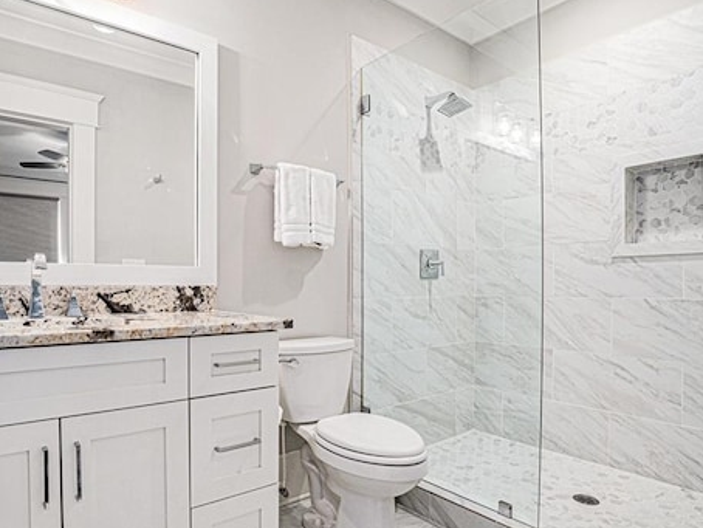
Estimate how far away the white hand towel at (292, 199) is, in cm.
212.1
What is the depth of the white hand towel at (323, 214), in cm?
220.1
